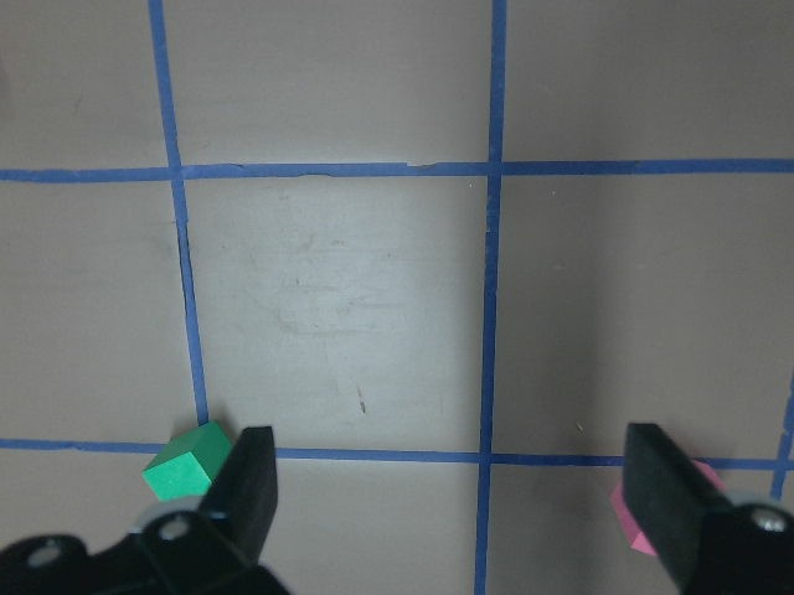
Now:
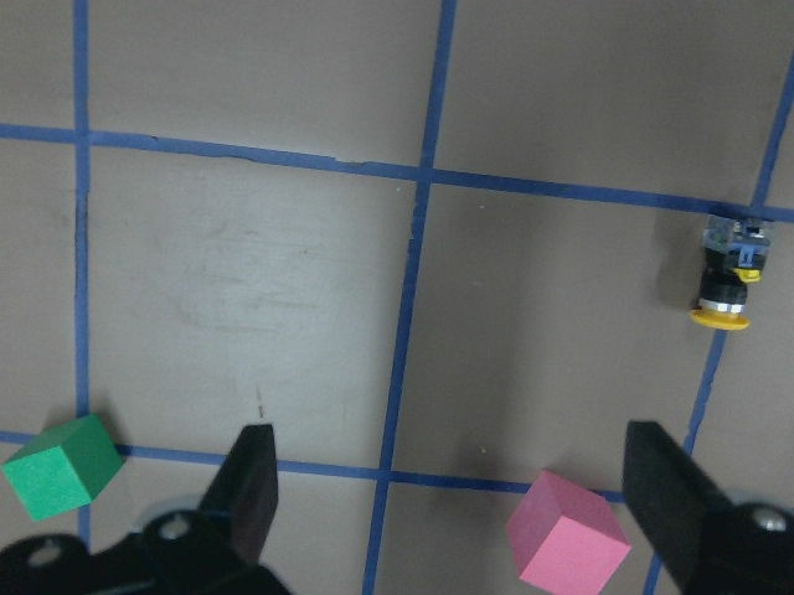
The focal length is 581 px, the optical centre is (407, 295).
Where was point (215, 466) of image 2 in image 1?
[325, 461]
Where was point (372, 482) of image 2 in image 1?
[475, 465]
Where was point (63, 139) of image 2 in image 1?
[160, 177]
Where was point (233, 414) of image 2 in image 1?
[338, 412]
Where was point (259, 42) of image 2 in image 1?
[326, 64]
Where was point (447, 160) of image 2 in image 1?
[514, 152]
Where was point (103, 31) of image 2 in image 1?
[185, 74]
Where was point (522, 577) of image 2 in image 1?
[634, 546]
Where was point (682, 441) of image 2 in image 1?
[783, 403]
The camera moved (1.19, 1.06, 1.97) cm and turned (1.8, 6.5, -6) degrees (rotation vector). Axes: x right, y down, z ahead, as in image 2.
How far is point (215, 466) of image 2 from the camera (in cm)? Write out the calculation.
Same point in image 1: (325, 461)
Lens distortion: small
Without the rotation = (325, 461) rotated by (-1.8, -6.5, 6) degrees = (237, 472)
Shift in x = 237 − 215 = 22 px
Pixels from centre = 237 − 407 = -170 px
Depth = (focal length × move right − pixels from centre × move ahead) ÷ shift = (581 × 1.19 − (-170) × 1.97) ÷ 22 = (691.39 − (-334.9)) ÷ 22 = 1026.29 ÷ 22 = 46.6 cm
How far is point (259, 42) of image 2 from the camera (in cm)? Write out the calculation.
Same point in image 1: (326, 64)
Lens distortion: small
Without the rotation = (326, 64) rotated by (-1.8, -6.5, 6) degrees = (283, 70)
Shift in y = 70 − 42 = 28 px
Pixels from centre = 70 − 295 = -225 px
Depth = (focal length × move down − pixels from centre × move ahead) ÷ shift = (581 × 1.06 − (-225) × 1.97) ÷ 28 = (615.86 − (-443.25)) ÷ 28 = 1059.11 ÷ 28 = 37.8 cm
